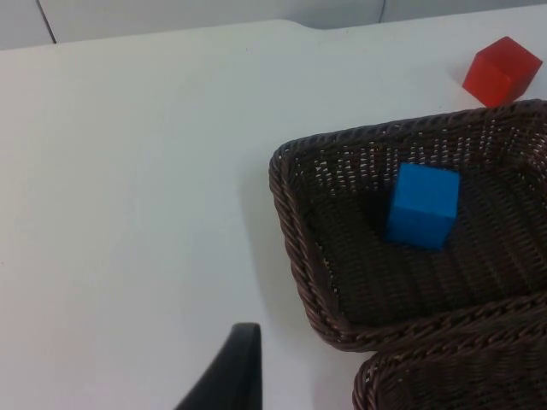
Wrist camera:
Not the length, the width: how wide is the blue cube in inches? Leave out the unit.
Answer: 2.0
